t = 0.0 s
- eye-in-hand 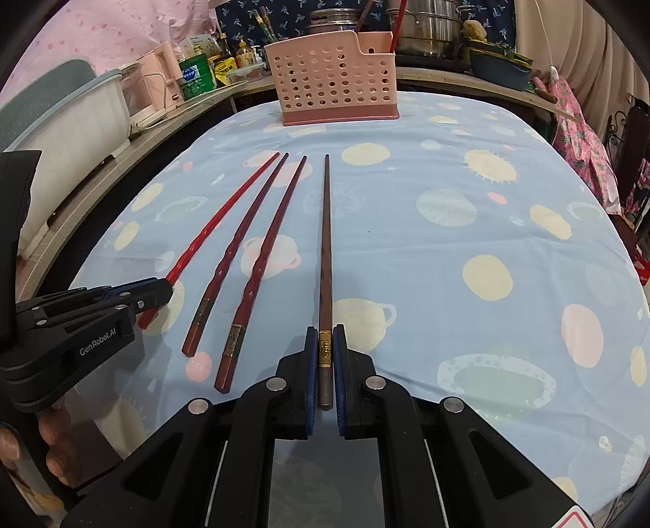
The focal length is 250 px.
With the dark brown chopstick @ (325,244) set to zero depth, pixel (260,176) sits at 8.1 centimeters.
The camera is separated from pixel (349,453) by 9.1 centimeters.
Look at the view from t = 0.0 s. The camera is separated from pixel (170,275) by 17.9 centimeters.
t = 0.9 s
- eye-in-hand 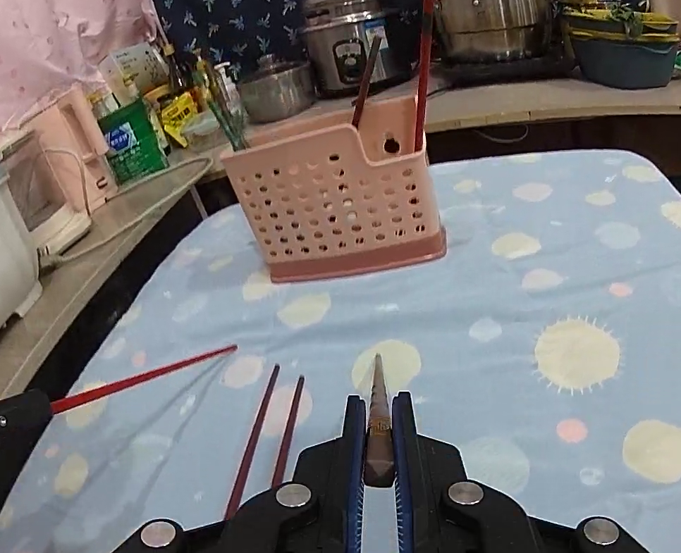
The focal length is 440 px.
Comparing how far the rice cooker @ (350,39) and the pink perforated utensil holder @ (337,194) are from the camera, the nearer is the pink perforated utensil holder.
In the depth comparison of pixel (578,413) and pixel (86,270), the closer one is pixel (578,413).
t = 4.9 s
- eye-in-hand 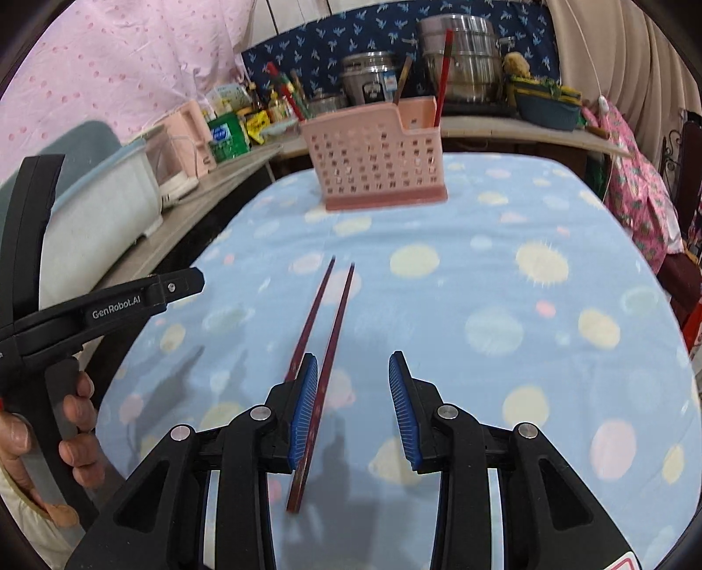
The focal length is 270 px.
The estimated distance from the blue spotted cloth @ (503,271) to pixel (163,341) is 40.3 centimeters.
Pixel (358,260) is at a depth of 29.7 centimeters.
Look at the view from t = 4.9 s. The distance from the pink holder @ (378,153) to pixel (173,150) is 60.7 centimeters.
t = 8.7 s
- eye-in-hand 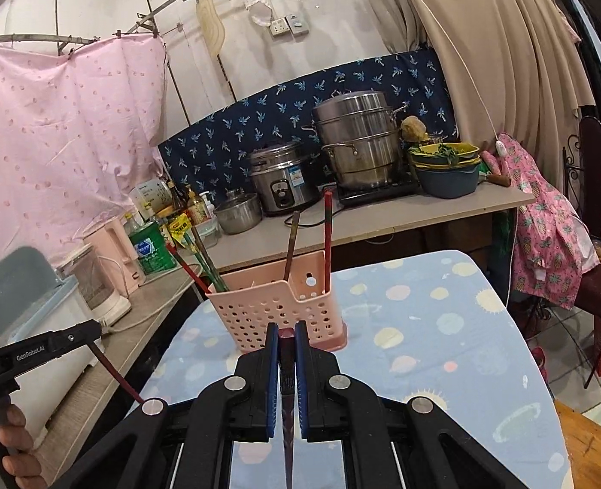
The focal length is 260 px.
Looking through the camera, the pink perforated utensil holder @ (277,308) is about 36.8 centimeters away.
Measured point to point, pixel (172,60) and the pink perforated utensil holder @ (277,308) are 147.0 centimeters apart.
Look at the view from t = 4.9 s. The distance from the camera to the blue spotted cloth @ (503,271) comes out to 23.4 centimeters.
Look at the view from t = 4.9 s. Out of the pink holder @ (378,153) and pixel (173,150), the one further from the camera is pixel (173,150).
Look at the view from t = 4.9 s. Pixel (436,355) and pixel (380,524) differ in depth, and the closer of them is pixel (380,524).
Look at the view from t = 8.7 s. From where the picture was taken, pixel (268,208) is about 102.6 centimeters away.
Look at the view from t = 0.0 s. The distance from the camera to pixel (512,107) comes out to 49.9 centimeters.
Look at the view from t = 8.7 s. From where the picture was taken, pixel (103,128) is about 84.5 centimeters away.
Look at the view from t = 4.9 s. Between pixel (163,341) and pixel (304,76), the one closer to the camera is pixel (163,341).
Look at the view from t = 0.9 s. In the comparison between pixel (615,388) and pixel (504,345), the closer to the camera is pixel (615,388).
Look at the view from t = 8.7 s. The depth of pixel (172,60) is 107.5 centimeters.
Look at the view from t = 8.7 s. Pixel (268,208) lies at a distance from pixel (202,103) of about 73.0 centimeters.
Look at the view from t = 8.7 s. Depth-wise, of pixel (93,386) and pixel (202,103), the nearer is pixel (93,386).
